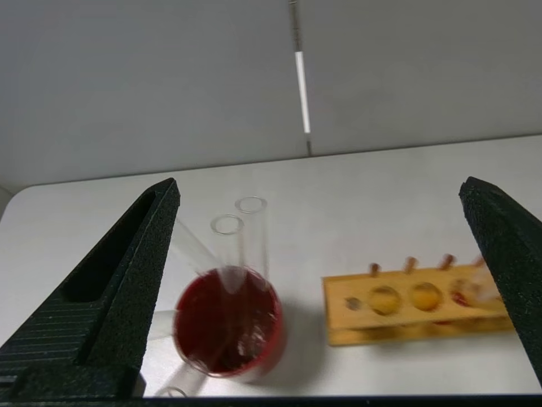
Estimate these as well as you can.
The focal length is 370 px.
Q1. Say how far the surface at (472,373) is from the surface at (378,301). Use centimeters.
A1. around 12.8 cm

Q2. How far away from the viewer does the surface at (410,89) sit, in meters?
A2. around 0.356 m

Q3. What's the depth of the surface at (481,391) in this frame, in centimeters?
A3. around 29.7 cm

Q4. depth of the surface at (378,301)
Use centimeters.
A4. around 26.6 cm

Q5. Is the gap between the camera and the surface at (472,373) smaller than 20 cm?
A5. no

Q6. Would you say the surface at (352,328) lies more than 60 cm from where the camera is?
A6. no

